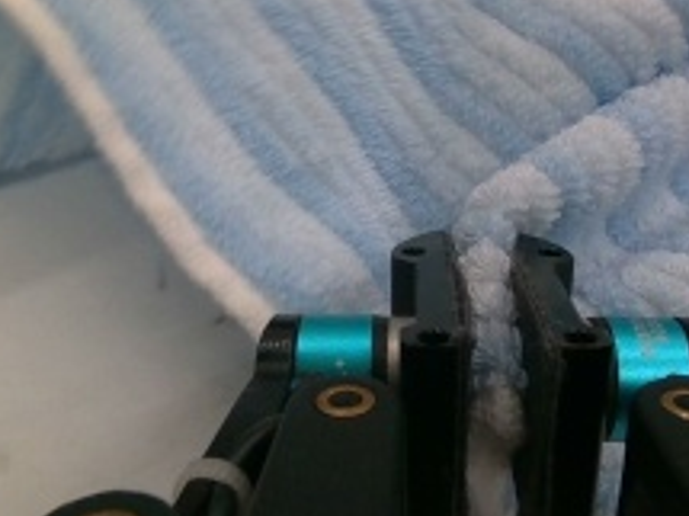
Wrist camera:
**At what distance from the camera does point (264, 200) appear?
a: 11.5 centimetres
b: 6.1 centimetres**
a: 11.5 centimetres

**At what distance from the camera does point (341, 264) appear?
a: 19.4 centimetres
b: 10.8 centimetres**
b: 10.8 centimetres

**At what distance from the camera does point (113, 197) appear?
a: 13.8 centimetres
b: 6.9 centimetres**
a: 13.8 centimetres

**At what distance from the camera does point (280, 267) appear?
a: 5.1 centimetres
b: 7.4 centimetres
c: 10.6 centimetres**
c: 10.6 centimetres

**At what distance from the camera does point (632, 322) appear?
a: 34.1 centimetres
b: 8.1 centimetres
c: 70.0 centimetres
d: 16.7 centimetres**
b: 8.1 centimetres

